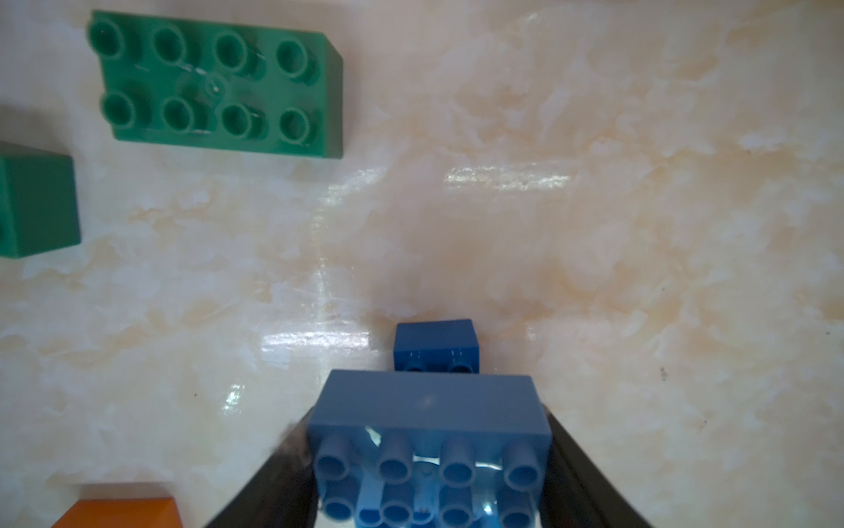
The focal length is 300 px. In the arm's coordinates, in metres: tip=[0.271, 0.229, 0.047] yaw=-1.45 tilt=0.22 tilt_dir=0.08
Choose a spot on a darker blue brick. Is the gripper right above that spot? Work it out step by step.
Darker blue brick: pixel (435, 345)
Going straight down, the gripper lands at: (424, 426)
Offset right in the image ≈ 0.004 m
Offset up in the image ≈ 0.018 m
Image right, in the arm's axes = (cos(yaw), sin(yaw)) = (cos(-1.45), sin(-1.45)) = (0.121, -0.993)
Image up, in the arm's axes = (-sin(yaw), cos(yaw)) = (0.993, 0.121)
Move = offset right × image right + offset up × image up = 0.004 × (0.121, -0.993) + 0.018 × (0.993, 0.121) = (0.018, -0.002) m
Target = tip + move = (0.271, 0.229) + (0.018, -0.002) = (0.289, 0.227) m
Length of the move = √(0.018² + (-0.002)²) = 0.018 m
Lined up (within 0.02 m)? 0.018 < 0.02, so yes
